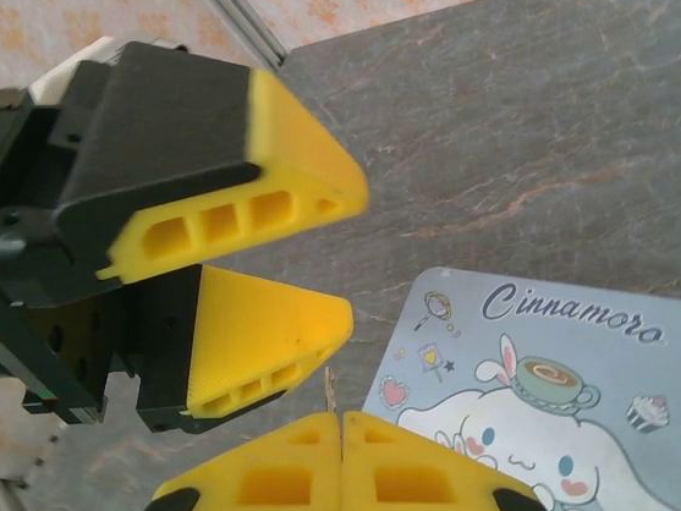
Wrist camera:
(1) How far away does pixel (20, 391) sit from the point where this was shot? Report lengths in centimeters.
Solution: 60.4
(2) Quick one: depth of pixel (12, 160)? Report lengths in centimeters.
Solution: 9.9
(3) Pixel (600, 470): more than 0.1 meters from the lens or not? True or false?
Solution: true
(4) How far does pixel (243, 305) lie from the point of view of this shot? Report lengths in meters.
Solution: 0.175
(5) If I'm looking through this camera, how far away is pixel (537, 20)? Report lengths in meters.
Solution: 0.464
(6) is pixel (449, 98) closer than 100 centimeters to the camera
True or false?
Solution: true
